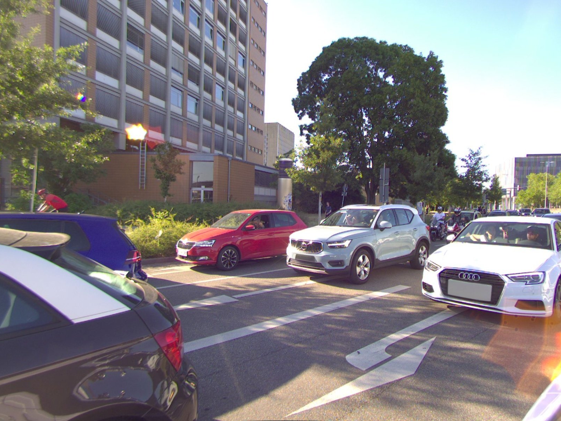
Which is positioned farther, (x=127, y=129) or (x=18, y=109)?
(x=127, y=129)

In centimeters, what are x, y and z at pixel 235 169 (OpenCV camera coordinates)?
(-379, -339, 2982)

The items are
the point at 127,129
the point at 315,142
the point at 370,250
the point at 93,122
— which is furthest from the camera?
the point at 127,129

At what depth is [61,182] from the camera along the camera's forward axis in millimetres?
26276

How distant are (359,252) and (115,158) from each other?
2766 centimetres

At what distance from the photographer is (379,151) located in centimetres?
3188

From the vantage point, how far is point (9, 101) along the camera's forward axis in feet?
24.7

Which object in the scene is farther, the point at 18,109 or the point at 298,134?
the point at 298,134

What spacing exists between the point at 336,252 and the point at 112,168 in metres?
27.6

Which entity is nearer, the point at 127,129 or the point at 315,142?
the point at 315,142

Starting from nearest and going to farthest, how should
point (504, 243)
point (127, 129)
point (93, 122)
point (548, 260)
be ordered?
point (548, 260) < point (504, 243) < point (93, 122) < point (127, 129)

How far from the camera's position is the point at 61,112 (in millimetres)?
9598

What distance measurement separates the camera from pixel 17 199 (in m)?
23.5

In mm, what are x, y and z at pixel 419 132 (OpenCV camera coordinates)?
(13781, -7402, 34124)

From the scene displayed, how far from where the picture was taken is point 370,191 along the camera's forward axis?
43.3 metres

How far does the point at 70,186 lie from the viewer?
26771 millimetres

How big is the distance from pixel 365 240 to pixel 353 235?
30cm

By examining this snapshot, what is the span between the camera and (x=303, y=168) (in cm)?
1614

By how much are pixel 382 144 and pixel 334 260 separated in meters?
30.3

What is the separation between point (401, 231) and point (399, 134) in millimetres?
26597

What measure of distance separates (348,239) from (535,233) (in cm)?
324

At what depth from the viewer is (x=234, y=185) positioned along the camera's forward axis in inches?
1165

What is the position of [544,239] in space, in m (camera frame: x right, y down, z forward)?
(4.54, 0.47, 5.91)
